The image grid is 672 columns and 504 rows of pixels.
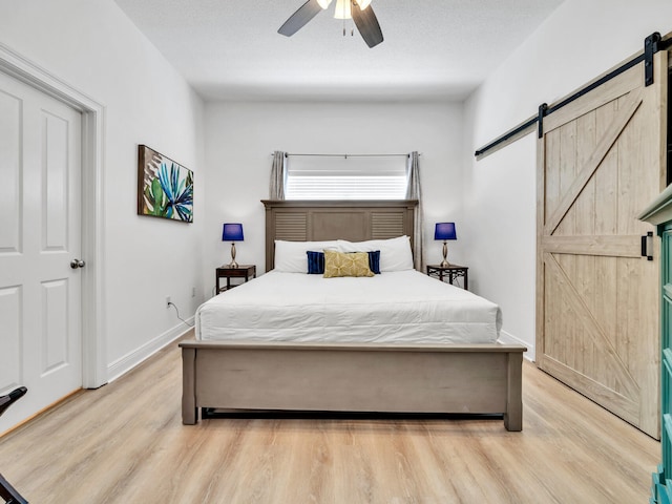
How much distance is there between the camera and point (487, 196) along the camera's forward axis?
162 inches

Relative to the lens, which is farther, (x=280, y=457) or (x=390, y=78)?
(x=390, y=78)

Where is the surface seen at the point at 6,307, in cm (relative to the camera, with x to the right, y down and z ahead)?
(-175, 29, 200)

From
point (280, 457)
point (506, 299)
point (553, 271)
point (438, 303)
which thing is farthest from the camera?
point (506, 299)

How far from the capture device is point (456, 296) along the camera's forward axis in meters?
2.21

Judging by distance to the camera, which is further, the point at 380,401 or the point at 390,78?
the point at 390,78

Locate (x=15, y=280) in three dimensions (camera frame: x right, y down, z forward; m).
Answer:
(-1.75, 0.16, 2.04)

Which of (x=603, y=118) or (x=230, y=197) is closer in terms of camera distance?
(x=603, y=118)

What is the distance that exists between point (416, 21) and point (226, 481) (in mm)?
3372

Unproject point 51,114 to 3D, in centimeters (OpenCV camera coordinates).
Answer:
(-174, -84, 229)

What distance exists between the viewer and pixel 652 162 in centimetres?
201

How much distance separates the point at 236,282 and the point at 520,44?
3954 millimetres

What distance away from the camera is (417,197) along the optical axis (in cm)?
474

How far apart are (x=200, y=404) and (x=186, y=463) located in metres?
0.37

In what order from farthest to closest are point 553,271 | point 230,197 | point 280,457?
point 230,197 → point 553,271 → point 280,457

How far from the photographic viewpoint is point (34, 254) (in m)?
2.17

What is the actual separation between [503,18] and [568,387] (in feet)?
9.42

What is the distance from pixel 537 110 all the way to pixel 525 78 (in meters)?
0.41

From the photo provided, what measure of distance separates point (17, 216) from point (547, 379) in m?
3.60

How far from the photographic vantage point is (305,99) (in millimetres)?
4668

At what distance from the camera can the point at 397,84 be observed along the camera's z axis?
4.22 metres

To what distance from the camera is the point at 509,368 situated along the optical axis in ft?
6.47

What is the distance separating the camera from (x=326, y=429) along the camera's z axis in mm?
2021
